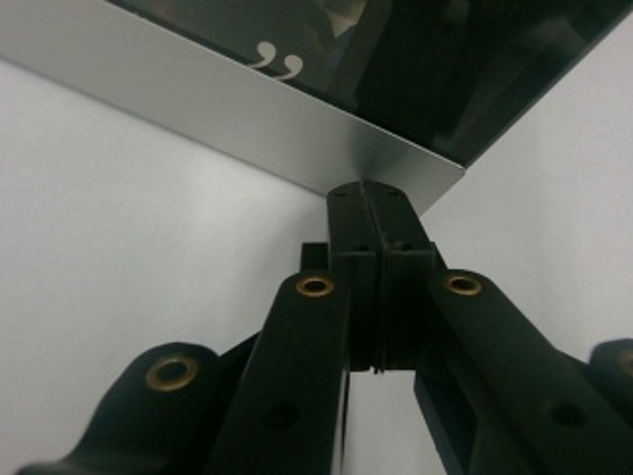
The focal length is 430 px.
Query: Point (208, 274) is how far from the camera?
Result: 10.3 centimetres
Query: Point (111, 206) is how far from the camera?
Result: 10.2 centimetres
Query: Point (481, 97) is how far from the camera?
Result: 7.3 centimetres
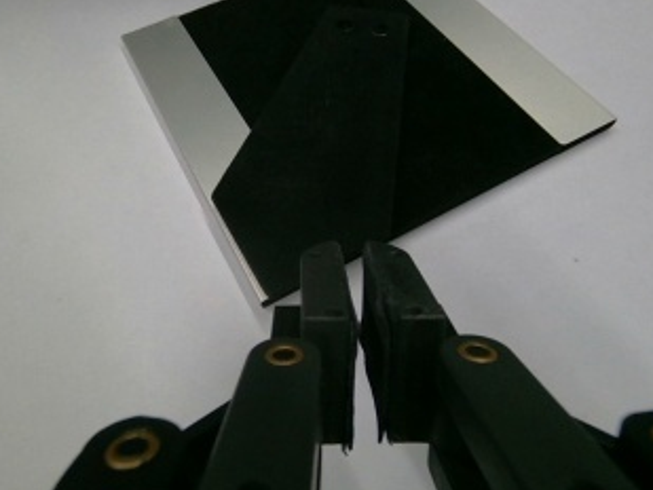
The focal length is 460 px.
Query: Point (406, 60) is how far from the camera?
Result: 20.7 centimetres
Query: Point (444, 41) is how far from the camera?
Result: 21.4 centimetres
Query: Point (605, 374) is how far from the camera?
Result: 14.6 centimetres
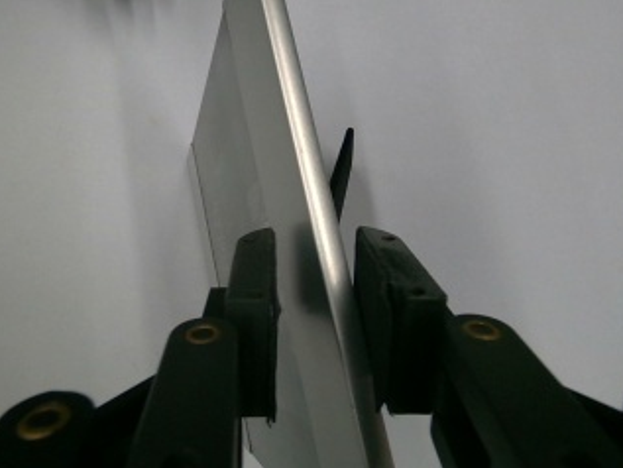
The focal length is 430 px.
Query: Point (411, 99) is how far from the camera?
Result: 26.9 centimetres
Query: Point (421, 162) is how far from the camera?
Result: 26.4 centimetres
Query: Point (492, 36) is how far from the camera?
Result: 28.5 centimetres
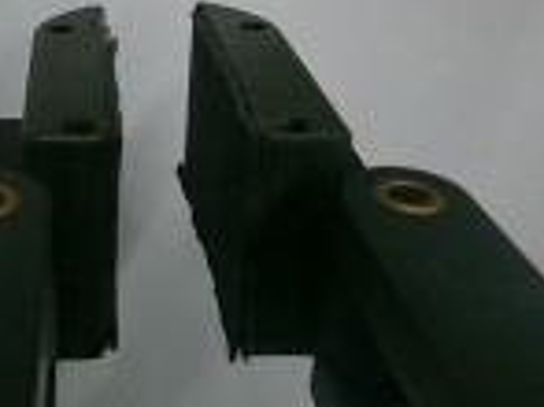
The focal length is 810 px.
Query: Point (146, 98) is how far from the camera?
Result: 12.7 centimetres
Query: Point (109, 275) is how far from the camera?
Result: 8.3 centimetres
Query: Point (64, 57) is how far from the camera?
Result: 9.1 centimetres
